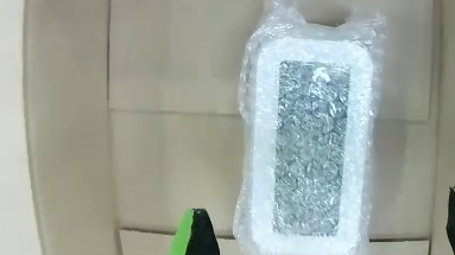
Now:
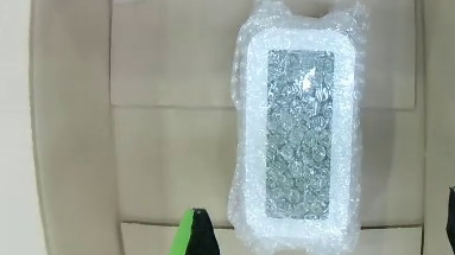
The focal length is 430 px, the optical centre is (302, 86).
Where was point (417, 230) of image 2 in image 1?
[424, 244]
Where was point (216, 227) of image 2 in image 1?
[218, 233]
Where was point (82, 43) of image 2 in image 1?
[79, 45]
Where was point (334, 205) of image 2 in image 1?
[344, 223]
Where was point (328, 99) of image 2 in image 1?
[342, 114]
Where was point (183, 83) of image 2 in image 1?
[186, 88]
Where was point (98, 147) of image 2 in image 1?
[95, 154]
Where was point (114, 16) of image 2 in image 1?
[113, 13]
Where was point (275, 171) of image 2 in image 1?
[284, 187]
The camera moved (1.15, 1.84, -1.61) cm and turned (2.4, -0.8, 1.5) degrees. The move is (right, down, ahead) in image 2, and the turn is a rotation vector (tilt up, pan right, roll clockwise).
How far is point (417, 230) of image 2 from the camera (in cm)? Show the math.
Same point in image 1: (424, 244)
Lens distortion: too large to triangulate
Depth by eye ≈ 30.8 cm
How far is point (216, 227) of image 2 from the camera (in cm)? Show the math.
Same point in image 1: (218, 233)
Lens distortion: too large to triangulate
Depth by eye ≈ 32.4 cm
